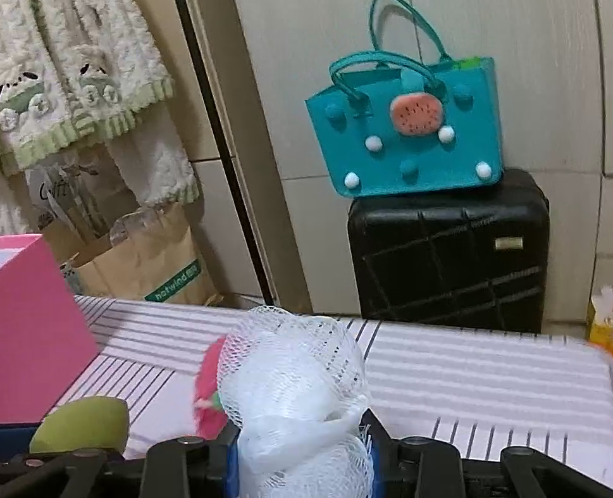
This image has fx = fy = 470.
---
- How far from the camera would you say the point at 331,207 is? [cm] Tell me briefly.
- Close to 105.0 cm.
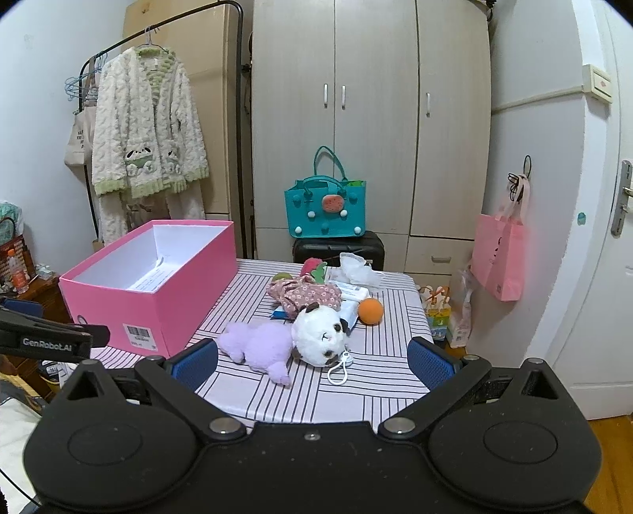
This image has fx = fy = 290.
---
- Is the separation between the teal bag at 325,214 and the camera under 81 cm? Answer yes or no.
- No
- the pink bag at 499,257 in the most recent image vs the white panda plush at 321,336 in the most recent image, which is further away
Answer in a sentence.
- The pink bag is deeper.
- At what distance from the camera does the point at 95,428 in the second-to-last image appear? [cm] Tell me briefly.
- Maybe 18.5 cm.
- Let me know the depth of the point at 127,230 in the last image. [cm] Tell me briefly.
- 101.1 cm or so.
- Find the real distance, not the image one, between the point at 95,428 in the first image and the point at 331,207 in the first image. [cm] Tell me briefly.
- 89.5 cm or so.
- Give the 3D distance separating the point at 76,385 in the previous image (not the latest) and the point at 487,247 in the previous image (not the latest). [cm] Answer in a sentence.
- I'd say 63.6 cm.
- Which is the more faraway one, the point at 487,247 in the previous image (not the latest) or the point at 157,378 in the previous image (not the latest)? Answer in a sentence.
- That's the point at 487,247 in the previous image (not the latest).
